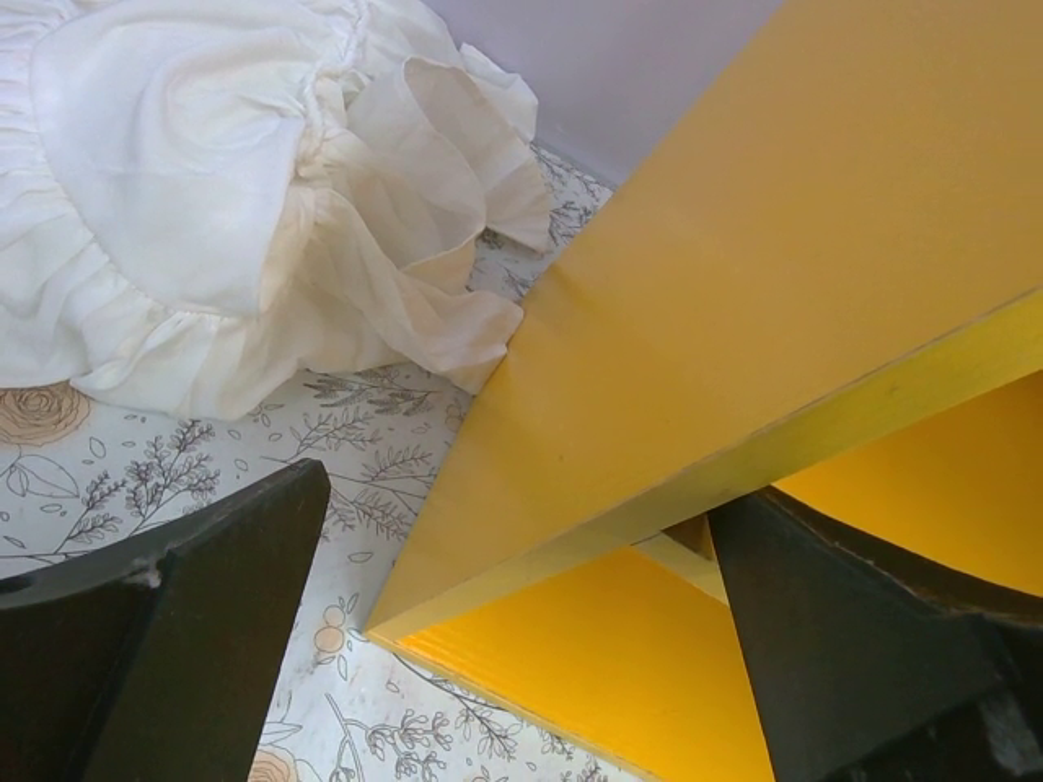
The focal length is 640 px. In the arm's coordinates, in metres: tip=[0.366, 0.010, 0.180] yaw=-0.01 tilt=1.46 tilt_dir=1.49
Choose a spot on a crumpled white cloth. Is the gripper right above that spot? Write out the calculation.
Crumpled white cloth: at (212, 196)
Spot straight below the gripper: (319, 624)
Error right in the image ~ -0.087 m
Error up in the image ~ 0.125 m
Image right, in the arm's axes = (cos(yaw), sin(yaw)) = (cos(-0.01), sin(-0.01)) = (1.000, -0.010)
Image up, in the arm's axes = (-sin(yaw), cos(yaw)) = (0.010, 1.000)
Move = error right * image right + error up * image up = -0.087 * (1.000, -0.010) + 0.125 * (0.010, 1.000) = (-0.086, 0.126) m
New position = tip + move = (0.366, 0.010) + (-0.086, 0.126) = (0.280, 0.136) m
Distance to move = sqrt((-0.086)**2 + 0.126**2) = 0.153 m
Lined up (within 0.02 m)? 0.153 >= 0.02, so no
